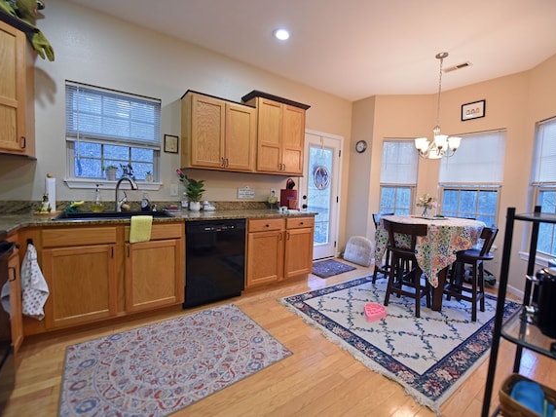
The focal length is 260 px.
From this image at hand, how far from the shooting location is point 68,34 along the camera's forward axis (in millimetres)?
2403

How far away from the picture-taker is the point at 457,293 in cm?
255

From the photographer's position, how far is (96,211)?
2.53m

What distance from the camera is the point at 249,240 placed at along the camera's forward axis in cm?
283

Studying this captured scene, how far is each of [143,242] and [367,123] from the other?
3705mm

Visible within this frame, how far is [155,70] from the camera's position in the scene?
2.81 metres

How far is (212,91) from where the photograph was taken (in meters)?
3.14

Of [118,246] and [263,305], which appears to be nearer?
[118,246]

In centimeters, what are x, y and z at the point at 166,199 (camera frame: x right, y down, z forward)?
(-123, -10, 296)

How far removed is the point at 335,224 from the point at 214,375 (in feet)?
10.6

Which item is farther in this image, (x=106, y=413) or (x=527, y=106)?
(x=527, y=106)

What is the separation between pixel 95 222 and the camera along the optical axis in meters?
2.05

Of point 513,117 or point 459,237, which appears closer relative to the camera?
point 459,237

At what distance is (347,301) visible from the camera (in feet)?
9.15

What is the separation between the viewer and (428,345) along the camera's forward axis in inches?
80.3

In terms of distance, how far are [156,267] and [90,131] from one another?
148 centimetres

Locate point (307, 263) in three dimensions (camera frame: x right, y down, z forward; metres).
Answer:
(0.38, 0.71, 3.36)

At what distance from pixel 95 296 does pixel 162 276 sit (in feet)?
1.59

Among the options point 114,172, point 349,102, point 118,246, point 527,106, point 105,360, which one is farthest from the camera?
point 349,102

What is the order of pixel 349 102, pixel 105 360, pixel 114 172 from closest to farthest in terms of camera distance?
pixel 105 360, pixel 114 172, pixel 349 102

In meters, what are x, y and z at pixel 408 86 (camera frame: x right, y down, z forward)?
(1.91, -1.78, 3.76)

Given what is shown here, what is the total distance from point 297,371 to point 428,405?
78 cm

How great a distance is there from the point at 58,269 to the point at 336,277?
2.93 m
